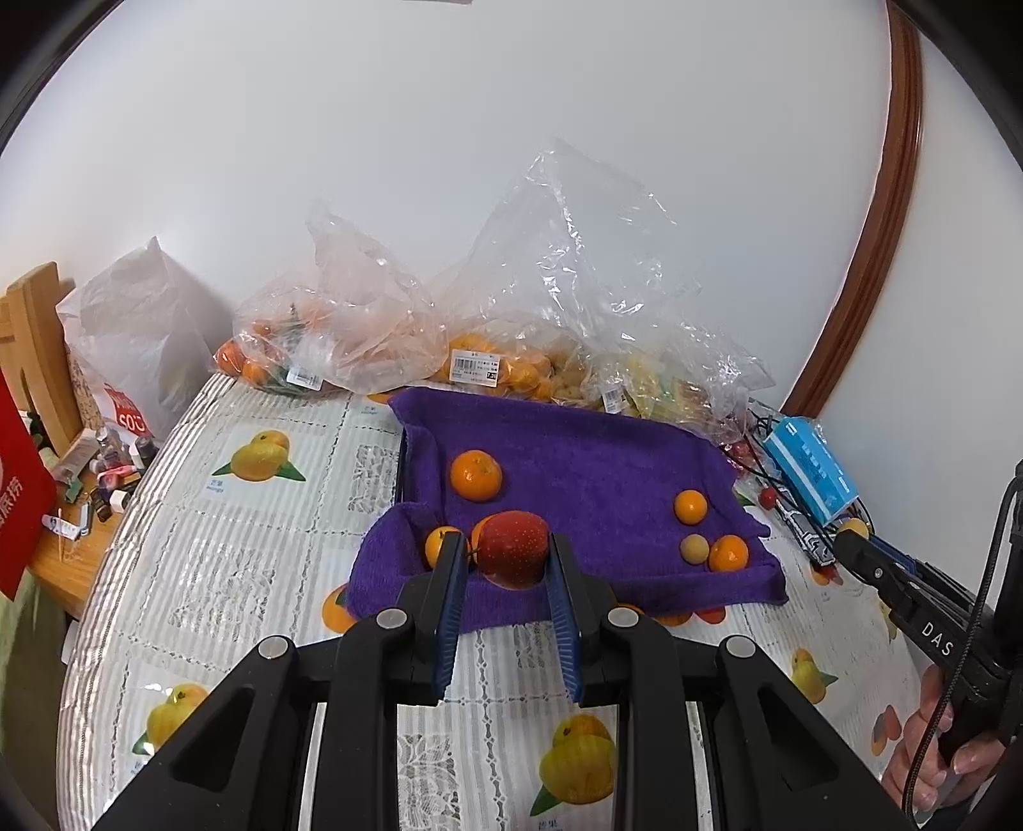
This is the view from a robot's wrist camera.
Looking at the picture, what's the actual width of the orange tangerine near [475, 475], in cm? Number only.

4.2

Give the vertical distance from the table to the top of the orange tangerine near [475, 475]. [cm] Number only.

3.7

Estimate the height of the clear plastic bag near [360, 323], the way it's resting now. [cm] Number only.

17.4

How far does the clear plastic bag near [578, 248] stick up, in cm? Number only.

26.1

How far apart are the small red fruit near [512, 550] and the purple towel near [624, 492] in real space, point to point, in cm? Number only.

28.9

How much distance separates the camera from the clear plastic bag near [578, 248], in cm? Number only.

24.5

